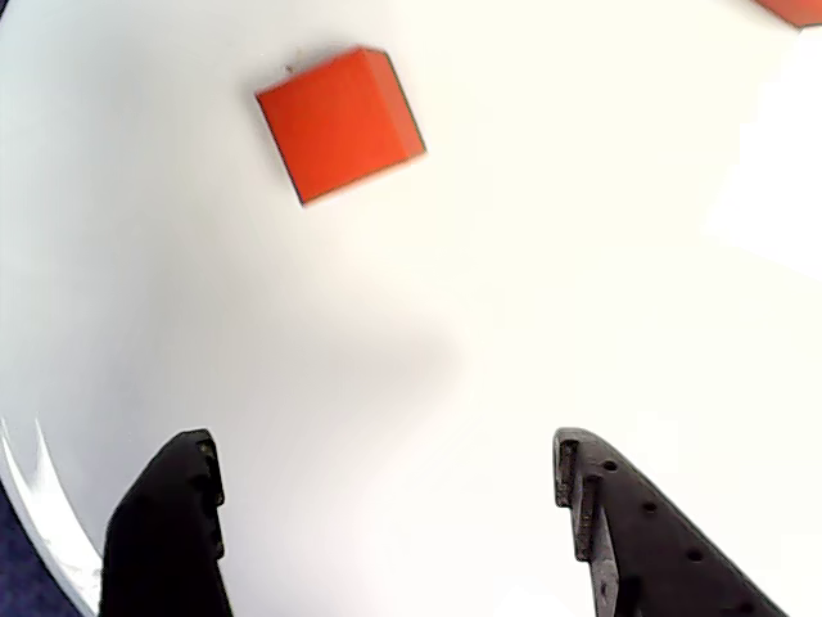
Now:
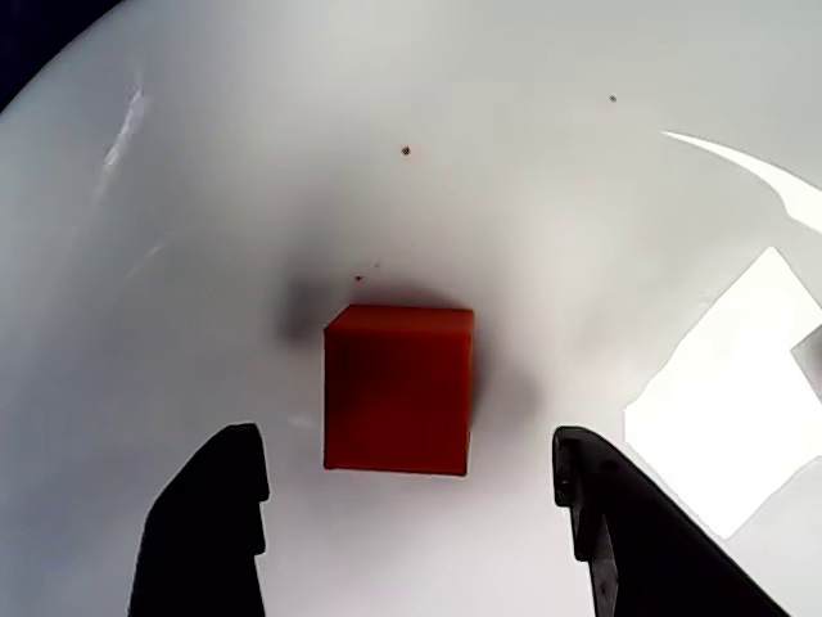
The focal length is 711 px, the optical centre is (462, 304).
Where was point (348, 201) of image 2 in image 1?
[289, 58]
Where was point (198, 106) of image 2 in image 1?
[162, 51]
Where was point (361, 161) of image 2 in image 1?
[287, 28]
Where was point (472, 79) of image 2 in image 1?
out of view
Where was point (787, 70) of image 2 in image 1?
out of view
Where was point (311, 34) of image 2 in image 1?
out of view
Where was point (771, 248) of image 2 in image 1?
out of view
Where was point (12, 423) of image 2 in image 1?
[104, 362]
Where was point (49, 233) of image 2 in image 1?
[88, 195]
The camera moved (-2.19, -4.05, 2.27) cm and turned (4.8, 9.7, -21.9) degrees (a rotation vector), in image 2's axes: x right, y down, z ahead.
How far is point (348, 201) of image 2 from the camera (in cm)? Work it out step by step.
In image 1: (289, 58)
Lens distortion: too large to triangulate
Depth ≈ 12.1 cm
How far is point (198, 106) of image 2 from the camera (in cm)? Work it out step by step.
In image 1: (162, 51)
Lens distortion: too large to triangulate
Depth ≈ 11.9 cm
